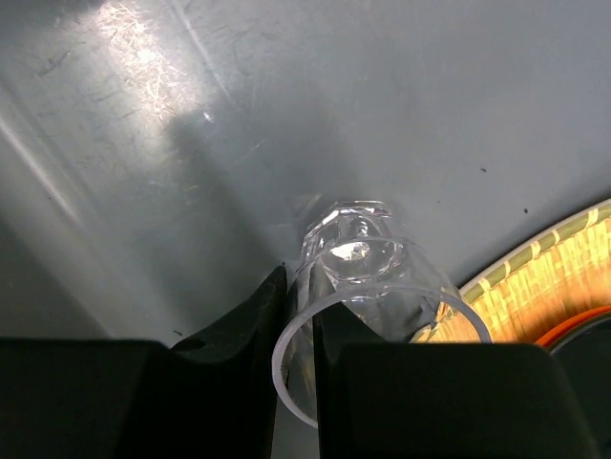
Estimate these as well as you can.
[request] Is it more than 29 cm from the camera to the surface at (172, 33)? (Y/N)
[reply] N
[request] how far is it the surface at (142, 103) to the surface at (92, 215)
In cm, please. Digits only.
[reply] 4.7
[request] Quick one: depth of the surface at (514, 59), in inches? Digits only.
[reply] 6.8
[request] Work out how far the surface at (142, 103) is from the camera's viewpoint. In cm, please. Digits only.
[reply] 14.0
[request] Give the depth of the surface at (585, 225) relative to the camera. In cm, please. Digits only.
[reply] 19.8
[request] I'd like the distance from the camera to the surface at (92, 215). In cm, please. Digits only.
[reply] 14.3
